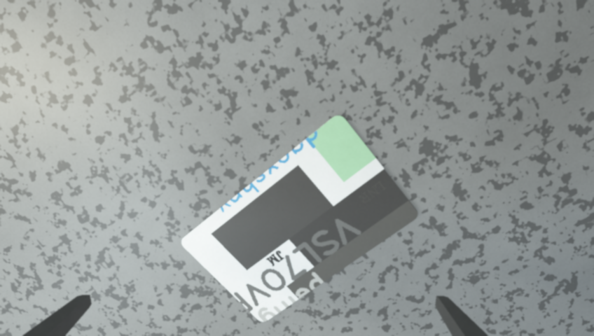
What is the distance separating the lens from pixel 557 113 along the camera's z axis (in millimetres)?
122

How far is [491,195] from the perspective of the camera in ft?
0.433

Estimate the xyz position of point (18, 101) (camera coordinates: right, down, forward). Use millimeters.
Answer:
(-106, -25, 126)

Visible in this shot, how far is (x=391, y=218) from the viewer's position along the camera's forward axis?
0.135 meters

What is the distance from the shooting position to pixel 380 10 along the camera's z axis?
4.49 inches

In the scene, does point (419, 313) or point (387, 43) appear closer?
point (387, 43)

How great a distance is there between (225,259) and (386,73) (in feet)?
0.326

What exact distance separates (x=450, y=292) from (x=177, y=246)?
120 mm

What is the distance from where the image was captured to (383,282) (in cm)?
14.5

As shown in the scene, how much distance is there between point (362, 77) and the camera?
4.74 inches

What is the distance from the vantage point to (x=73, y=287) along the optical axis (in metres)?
0.150

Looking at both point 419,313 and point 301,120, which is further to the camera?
point 419,313

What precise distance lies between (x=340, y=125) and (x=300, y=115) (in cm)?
1.6

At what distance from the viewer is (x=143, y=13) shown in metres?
0.116

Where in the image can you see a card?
[301, 221]

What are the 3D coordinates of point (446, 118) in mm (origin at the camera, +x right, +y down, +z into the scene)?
(56, -18, 124)

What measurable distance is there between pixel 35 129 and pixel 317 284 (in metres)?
0.130
